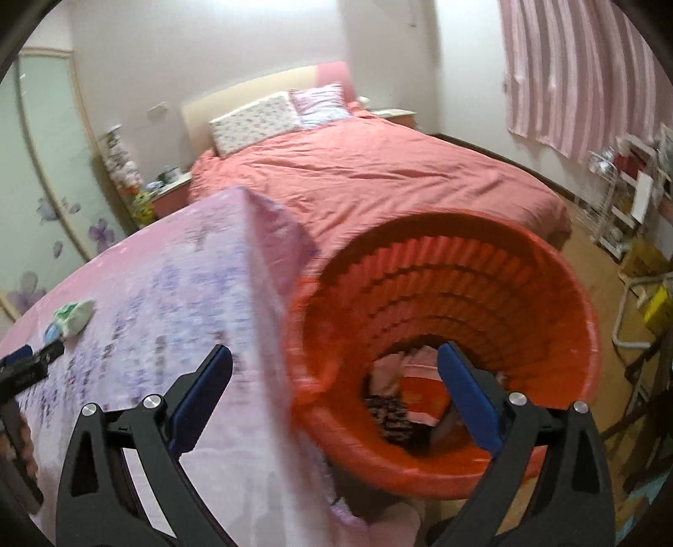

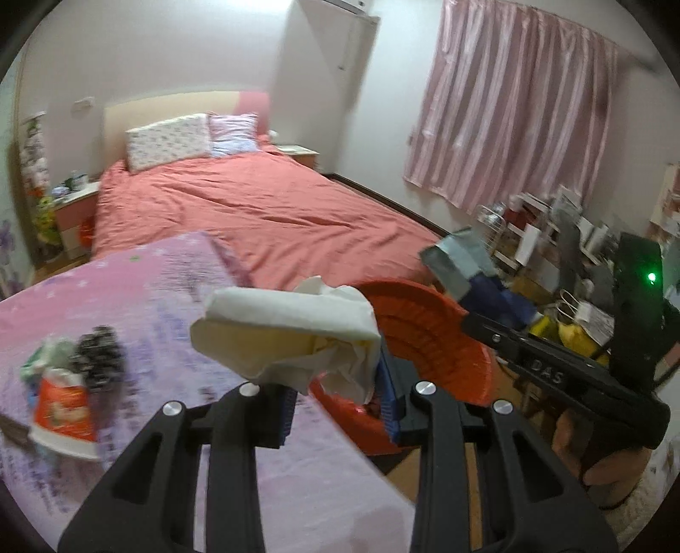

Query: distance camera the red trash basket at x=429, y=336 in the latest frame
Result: It's roughly 44.2 cm from the lens.
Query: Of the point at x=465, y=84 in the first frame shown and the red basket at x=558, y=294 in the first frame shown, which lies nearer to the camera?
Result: Should be the red basket at x=558, y=294 in the first frame shown.
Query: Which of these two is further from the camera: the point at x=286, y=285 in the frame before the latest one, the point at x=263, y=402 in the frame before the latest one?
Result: I think the point at x=286, y=285 in the frame before the latest one.
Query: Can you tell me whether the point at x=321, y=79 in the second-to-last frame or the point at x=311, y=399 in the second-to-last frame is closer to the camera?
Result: I'd say the point at x=311, y=399 in the second-to-last frame.
